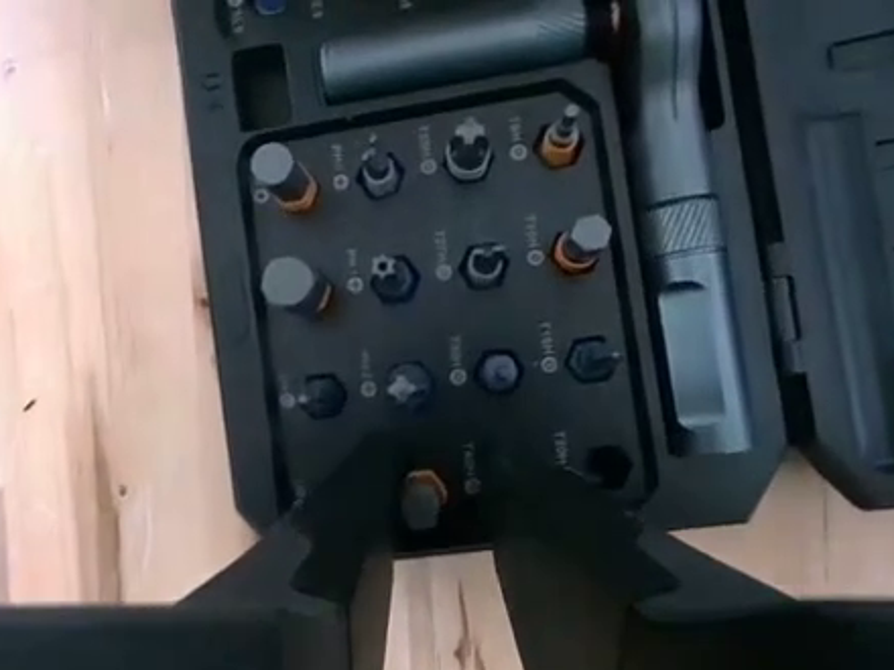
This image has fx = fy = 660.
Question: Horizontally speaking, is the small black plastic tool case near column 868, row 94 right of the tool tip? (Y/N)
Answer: Y.

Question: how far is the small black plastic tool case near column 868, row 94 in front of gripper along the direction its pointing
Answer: 0.022 metres.

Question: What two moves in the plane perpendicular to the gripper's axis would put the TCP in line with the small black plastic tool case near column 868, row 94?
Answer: Right 0.071 metres, up 0.060 metres.

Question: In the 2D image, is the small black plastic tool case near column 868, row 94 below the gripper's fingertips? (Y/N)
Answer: N.

